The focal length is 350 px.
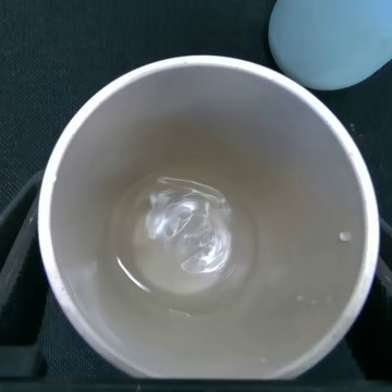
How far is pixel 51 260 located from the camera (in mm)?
73

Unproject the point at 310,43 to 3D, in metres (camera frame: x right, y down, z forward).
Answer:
(0.056, -0.074, 0.180)

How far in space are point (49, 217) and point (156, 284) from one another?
6.8 cm

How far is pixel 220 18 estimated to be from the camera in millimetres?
210

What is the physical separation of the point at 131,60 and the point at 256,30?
7.6 cm

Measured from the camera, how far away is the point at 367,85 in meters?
0.213

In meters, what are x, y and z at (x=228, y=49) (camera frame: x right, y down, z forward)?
(0.018, -0.084, 0.205)

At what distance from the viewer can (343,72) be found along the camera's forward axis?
0.617 feet

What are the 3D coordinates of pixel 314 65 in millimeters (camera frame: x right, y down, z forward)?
(60, -67, 188)

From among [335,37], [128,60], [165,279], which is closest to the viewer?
[165,279]

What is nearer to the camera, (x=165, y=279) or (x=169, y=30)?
(x=165, y=279)

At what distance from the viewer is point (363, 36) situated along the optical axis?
164 millimetres

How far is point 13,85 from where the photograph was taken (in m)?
0.182

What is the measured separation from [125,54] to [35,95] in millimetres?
56

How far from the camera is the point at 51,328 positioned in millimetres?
159

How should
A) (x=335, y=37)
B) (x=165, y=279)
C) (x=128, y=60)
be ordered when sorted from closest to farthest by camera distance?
(x=165, y=279)
(x=335, y=37)
(x=128, y=60)

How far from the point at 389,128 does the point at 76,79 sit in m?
0.176

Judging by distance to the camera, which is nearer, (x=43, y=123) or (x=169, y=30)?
(x=43, y=123)

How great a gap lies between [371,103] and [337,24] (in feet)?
0.212

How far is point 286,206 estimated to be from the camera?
0.113m

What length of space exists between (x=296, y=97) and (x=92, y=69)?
0.139 metres

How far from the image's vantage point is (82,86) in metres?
0.188

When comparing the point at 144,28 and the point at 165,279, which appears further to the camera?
the point at 144,28
